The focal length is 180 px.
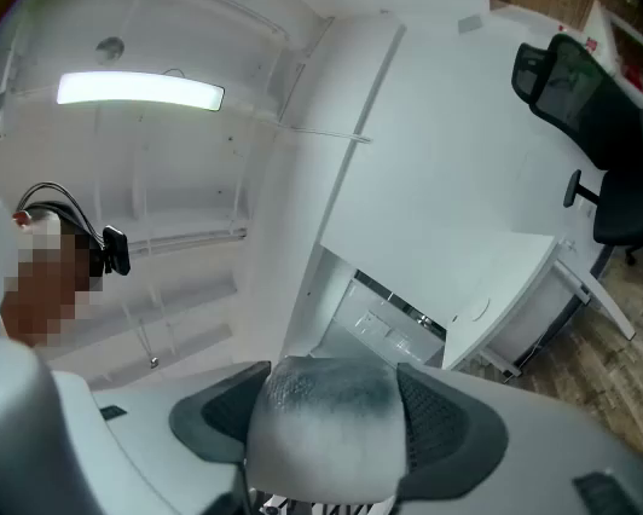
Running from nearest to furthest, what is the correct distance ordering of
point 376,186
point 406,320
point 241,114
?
point 376,186, point 241,114, point 406,320

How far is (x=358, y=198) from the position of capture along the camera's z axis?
1625 millimetres

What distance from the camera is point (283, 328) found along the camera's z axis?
2.665 meters

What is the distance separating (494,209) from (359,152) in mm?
1197

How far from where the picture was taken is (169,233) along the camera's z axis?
1862mm

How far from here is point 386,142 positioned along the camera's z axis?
1366mm

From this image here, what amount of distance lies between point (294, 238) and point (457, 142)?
1844 mm

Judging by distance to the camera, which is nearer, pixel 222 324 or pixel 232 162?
pixel 232 162

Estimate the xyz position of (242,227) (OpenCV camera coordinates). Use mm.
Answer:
(-1215, -465, 2706)

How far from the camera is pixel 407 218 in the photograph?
4.512ft

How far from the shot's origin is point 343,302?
4693mm

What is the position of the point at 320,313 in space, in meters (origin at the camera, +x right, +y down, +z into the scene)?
(-0.028, 1.587, 4.988)

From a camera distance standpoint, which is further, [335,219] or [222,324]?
[222,324]

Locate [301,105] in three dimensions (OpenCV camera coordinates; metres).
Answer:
(-0.243, -1.704, 1.751)

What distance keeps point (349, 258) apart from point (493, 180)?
137.1 centimetres

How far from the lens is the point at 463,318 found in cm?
96.5

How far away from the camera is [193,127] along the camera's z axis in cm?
154.4

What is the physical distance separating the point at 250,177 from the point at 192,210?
2.871 ft

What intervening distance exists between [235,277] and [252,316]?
821 mm

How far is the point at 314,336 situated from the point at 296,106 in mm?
5423

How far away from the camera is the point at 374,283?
411.6cm

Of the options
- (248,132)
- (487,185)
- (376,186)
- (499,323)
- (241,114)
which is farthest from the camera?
(248,132)
